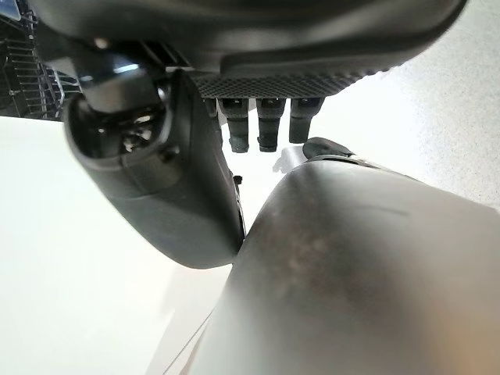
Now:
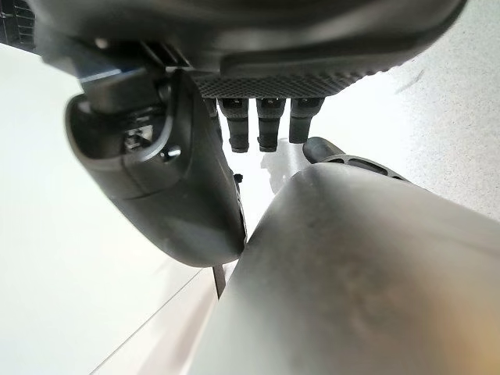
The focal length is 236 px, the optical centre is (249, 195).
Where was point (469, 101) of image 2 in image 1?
[456, 69]
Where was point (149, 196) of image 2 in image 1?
on the gripper
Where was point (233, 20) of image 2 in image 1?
on the gripper
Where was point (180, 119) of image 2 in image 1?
on the gripper
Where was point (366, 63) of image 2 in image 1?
on the gripper
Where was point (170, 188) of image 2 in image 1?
on the gripper
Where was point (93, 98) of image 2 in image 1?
on the gripper
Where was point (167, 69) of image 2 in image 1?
on the gripper
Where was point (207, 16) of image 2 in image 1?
on the gripper
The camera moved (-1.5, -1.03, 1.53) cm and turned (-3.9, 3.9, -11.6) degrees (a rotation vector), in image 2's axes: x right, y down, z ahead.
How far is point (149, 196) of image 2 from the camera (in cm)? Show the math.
In image 1: it moves with the camera, so can't triangulate
Depth by eye ≈ 5.8 cm
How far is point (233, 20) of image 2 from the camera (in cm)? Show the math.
In image 1: it moves with the camera, so can't triangulate
Depth by eye ≈ 4.4 cm
